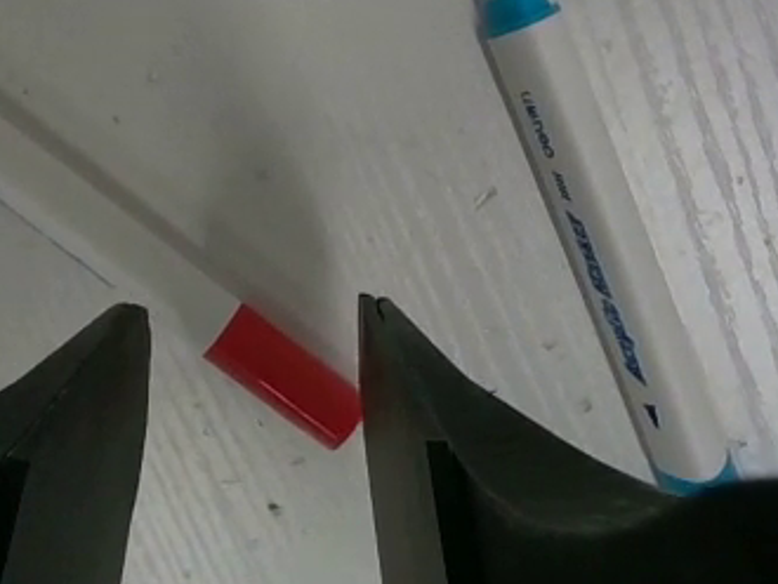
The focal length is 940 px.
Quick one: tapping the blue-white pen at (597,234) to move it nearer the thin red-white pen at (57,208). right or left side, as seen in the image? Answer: right
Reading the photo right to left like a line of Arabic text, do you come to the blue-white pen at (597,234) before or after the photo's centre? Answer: before
